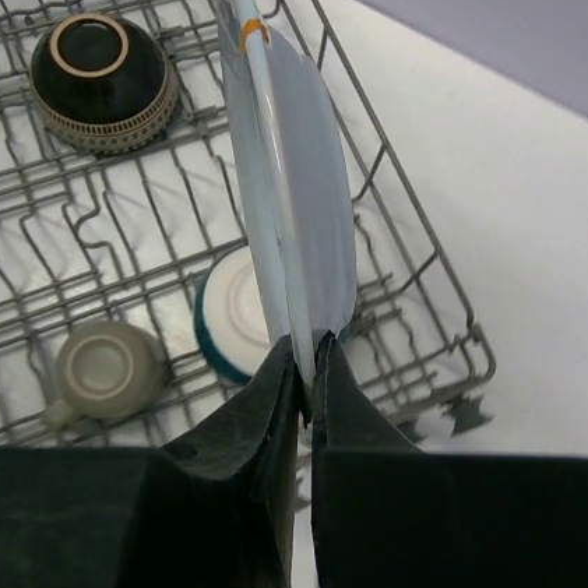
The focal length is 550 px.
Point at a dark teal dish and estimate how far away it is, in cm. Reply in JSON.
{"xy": [105, 83], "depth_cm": 38.9}
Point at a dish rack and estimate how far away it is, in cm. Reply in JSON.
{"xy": [16, 236], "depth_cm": 41.4}
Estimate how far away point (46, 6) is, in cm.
46.4
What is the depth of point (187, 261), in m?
0.423
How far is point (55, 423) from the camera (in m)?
0.335
